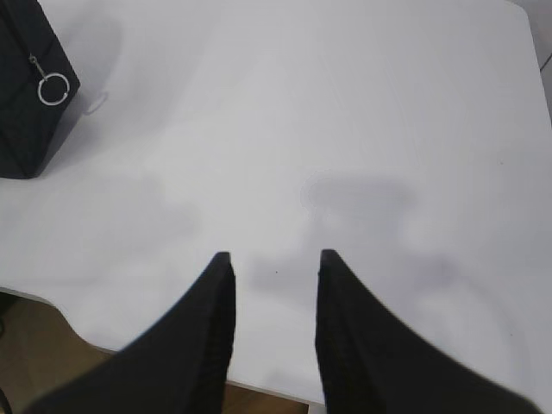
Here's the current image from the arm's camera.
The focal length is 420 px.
> Estimate, in the real 3D scene, the distance from pixel column 358, row 354 to pixel column 41, row 306.
0.366 metres
> Find the distance between pixel column 41, row 306 and the camera.
0.360 metres
> Quick one: depth of pixel column 423, row 178?
0.429 metres
> What's the z-distance of pixel column 355, row 229 from the camera?
0.391 metres
> Answer this for the image: pixel column 328, row 15 closer to the camera than pixel column 371, row 160? Yes or no?
No
> Is pixel column 358, row 354 less than 0.05 metres from the camera? Yes or no?
No
> How long would a straight line from pixel column 147, row 88 to pixel column 371, row 160 be?
0.258 metres
